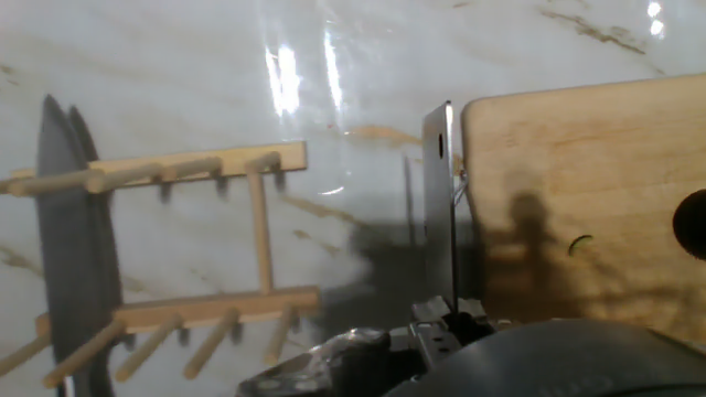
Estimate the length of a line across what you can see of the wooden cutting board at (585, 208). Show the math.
True size ≈ 15.3 cm
Edge pixels: (477, 208), (676, 208)
Size in pixels = 676 - 477 = 199 px
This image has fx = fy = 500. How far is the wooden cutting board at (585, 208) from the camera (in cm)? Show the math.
Distance = focal length × true size / size in pixels = 500 × 15.3 / 199 = 38.4 cm
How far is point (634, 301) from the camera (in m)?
0.388
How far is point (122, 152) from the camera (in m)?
0.380
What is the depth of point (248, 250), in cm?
39.1
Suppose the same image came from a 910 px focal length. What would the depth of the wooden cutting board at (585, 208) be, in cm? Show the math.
Distance = focal length × true size / size in pixels = 910 × 15.3 / 199 = 70.0 cm
